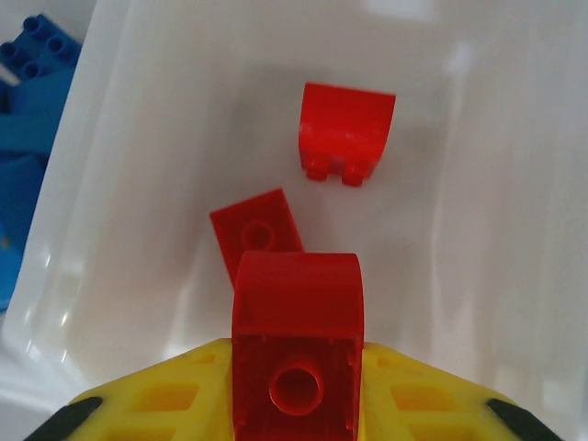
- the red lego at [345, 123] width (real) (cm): 3.1
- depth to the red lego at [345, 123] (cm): 12.8
